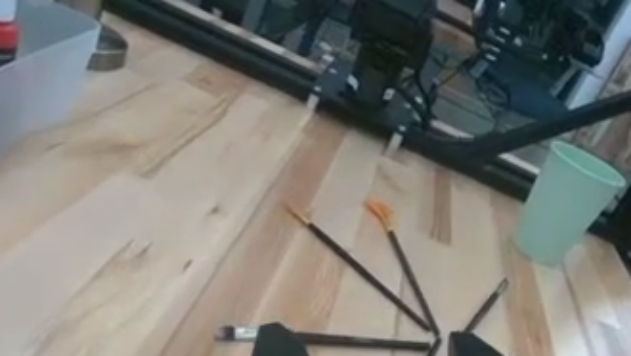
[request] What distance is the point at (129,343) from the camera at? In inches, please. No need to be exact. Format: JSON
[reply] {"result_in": 13}
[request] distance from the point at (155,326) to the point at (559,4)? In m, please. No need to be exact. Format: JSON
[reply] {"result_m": 2.03}
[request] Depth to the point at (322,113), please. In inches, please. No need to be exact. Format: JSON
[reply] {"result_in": 29}
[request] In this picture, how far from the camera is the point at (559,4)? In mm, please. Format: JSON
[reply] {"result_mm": 2035}
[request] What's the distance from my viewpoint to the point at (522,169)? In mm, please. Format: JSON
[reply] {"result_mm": 779}
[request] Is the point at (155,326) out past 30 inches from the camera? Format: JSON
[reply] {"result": false}
